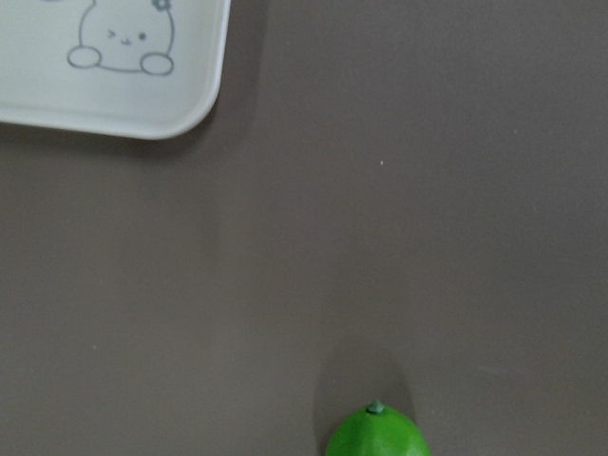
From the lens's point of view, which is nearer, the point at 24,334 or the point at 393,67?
the point at 393,67

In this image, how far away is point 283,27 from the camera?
23.0 centimetres

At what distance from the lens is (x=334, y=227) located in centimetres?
22.9

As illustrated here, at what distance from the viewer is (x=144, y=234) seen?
9.38 inches

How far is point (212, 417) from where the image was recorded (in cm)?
23.7

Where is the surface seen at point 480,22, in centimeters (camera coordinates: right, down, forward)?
(8.8, -10.3, 22.1)

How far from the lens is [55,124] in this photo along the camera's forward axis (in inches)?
9.27

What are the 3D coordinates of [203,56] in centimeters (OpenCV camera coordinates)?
(-5.3, -8.9, 23.1)

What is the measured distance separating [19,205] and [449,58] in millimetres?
245

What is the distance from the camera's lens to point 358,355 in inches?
9.00

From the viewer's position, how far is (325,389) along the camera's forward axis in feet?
0.756

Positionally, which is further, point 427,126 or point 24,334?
point 24,334

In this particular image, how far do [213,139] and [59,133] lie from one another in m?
0.087

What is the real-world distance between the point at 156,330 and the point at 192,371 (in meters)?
0.030

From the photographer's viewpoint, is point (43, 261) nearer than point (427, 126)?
No

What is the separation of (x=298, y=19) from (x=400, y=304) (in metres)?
0.157

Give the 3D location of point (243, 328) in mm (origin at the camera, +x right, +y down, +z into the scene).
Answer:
(-33, 54, 234)

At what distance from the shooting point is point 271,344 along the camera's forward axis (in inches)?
9.17

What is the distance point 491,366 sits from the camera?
0.222m

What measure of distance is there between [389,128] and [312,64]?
5.2cm

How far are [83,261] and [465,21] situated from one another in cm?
23.8
